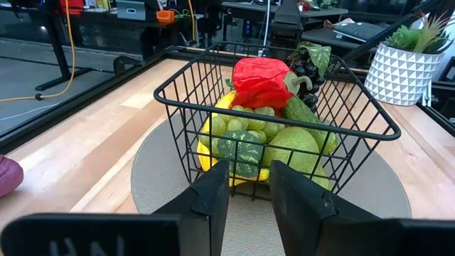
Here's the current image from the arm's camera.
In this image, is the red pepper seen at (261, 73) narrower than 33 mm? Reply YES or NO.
NO
